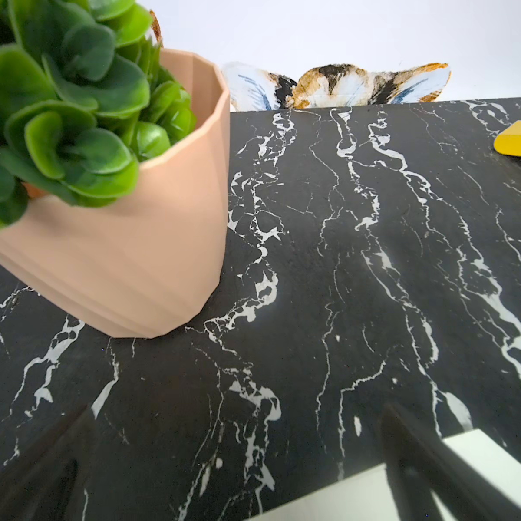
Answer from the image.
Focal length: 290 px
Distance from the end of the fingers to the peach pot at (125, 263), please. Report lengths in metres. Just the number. 0.070
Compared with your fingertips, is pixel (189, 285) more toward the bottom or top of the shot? top
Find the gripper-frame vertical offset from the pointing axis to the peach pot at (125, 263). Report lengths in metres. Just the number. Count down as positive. -0.031
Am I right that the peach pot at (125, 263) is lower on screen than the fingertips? no
